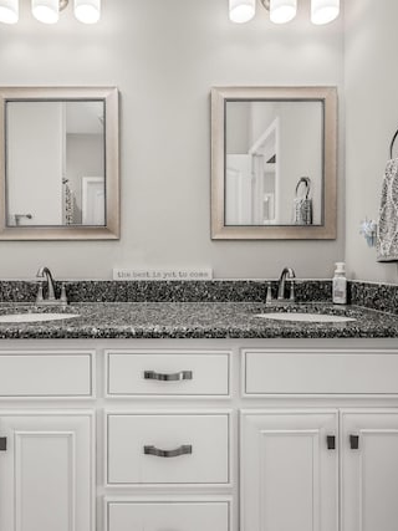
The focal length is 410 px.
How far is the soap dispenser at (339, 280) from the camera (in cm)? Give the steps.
Edge pixels: (339, 261), (339, 304)
Actual size ≈ 17.3 cm
Size in the image = 304 - 261 = 43 px
Depth = focal length × actual size / size in the image = 410 × 17.3 / 43 = 165.0 cm
